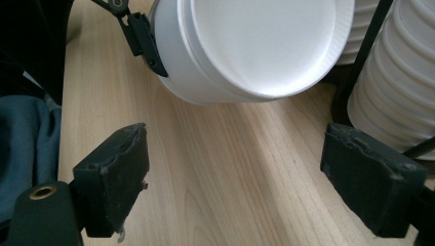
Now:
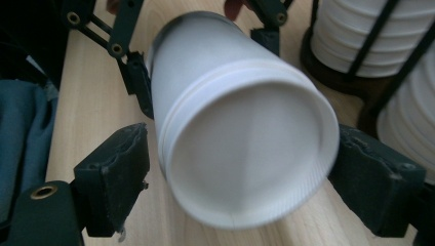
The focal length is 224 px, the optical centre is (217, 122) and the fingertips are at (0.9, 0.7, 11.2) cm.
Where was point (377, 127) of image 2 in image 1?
[347, 109]
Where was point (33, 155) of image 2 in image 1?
[44, 159]
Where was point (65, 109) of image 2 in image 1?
[68, 116]
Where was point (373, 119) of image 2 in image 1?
[345, 103]
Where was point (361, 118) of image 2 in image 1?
[334, 102]
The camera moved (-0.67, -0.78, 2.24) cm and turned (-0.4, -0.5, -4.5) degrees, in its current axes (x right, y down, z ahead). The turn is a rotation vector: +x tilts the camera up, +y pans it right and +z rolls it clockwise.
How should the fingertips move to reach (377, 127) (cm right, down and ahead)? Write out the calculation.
Match in image 1: (347, 109)
Lens distortion: small
With the camera's turn undone = (347, 109) rotated by (0.4, 0.5, 4.5) degrees = (350, 118)
Disparity in x = 350 - 377 = -27 px
Pixels from centre = 350 - 217 = 133 px
Depth = (focal length * move right - pixels from centre * move ahead) / disparity = (224 * (-0.67) - 133 * 2.24) / (-27) = (-150.08 - 297.92) / (-27) = -448 / (-27) = 16.6 cm
Right of the camera = (x - centre x) * depth / focal length = (377 - 217) * 16.6 / 224 = 11.9 cm
Down from the camera = (y - centre y) * depth / focal length = (127 - 122) * 16.6 / 224 = 0.4 cm
Offset = (right, down, depth) - fingertips = (11.9, 0.4, 16.6) - (0.9, 0.7, 11.2) = (11.0, -0.3, 5.4) cm
Would the fingertips close on that exact spot? no
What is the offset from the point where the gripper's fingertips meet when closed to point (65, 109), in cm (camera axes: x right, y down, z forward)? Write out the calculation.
Match in image 1: (68, 116)
Lens distortion: small
With the camera's turn undone = (68, 116) rotated by (0.4, 0.5, 4.5) degrees = (72, 103)
Disparity in x = 72 - 65 = 7 px, too small to triangulate
Depth by eye ≈ 24.5 cm
Right of the camera ≈ -16.8 cm
Down from the camera ≈ -1.5 cm
Offset = (right, down, depth) - fingertips = (-16.8, -1.5, 24.5) - (0.9, 0.7, 11.2) = (-17.7, -2.2, 13.3) cm
Would the fingertips close on that exact spot? no
